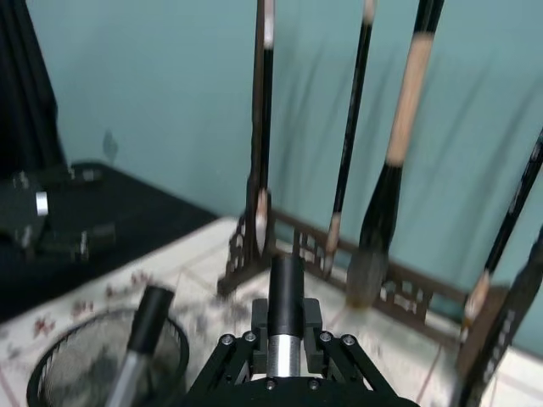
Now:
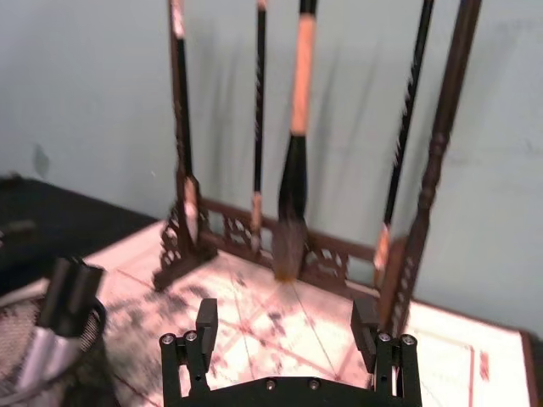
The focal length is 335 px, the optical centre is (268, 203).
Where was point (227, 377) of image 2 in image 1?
hidden
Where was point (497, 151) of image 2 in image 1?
out of view
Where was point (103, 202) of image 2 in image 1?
[166, 193]
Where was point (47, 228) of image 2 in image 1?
[115, 218]
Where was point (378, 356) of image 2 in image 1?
on the gripper
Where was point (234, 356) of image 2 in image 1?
hidden
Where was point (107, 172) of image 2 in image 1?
[171, 165]
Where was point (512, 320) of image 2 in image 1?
out of view
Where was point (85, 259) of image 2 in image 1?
[150, 254]
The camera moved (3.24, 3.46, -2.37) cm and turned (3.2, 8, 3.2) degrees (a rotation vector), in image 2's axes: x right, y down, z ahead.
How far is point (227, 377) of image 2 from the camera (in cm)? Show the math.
In image 1: hidden, so can't triangulate
Depth ≈ 32.3 cm
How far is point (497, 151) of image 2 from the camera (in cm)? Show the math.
In image 1: out of view, so can't triangulate
Depth ≈ 31.7 cm
